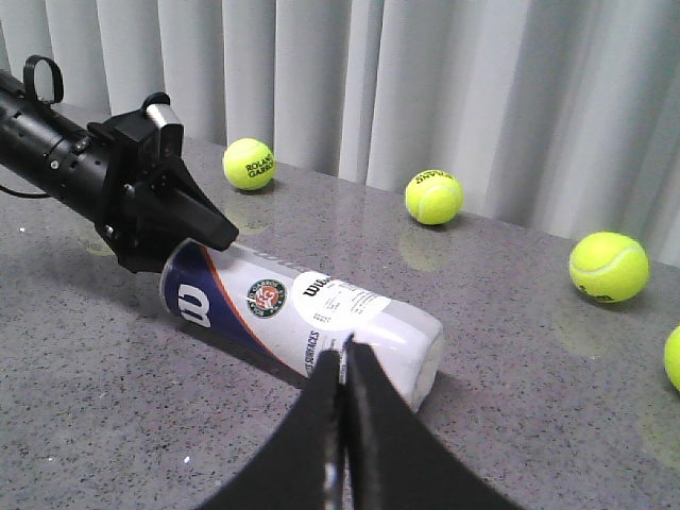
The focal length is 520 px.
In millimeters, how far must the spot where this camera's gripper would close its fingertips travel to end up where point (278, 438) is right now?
40

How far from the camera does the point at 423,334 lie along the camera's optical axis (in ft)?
1.087

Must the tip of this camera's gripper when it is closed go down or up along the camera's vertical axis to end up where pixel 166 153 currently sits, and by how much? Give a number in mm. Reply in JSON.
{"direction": "up", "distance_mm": 95}

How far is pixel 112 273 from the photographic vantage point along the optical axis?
0.490 meters

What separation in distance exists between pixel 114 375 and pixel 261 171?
0.363 m

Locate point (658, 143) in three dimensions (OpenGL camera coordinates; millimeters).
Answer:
(351, 108, -576)

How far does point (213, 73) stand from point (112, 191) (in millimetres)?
553

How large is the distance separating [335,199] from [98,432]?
1.391 ft

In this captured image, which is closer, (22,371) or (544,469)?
(544,469)

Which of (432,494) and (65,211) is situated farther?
(65,211)

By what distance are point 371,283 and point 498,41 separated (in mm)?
316

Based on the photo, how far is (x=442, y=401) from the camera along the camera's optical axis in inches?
14.83

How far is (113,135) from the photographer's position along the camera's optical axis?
357 millimetres

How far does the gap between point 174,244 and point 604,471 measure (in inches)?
13.23

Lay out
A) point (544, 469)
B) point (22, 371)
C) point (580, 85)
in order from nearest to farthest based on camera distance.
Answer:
point (544, 469)
point (22, 371)
point (580, 85)

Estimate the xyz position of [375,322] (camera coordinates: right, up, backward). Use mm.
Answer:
(25, -51, -335)

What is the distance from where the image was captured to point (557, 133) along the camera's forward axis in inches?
24.74

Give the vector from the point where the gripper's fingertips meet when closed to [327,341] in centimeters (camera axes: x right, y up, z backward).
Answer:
(-0.9, -3.2, -22.1)

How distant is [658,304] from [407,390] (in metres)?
0.333

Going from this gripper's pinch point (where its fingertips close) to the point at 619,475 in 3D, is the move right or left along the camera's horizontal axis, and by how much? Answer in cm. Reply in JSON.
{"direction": "right", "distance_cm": 17.5}

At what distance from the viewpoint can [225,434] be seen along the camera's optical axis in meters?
0.337

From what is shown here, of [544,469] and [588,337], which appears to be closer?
[544,469]

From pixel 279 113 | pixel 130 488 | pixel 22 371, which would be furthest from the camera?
pixel 279 113

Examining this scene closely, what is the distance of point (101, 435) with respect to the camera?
1.078 feet

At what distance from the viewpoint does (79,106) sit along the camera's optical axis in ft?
3.287

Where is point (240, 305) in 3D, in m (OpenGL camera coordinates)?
(-0.068, -0.044, -0.371)

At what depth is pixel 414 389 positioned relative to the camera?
0.332 metres
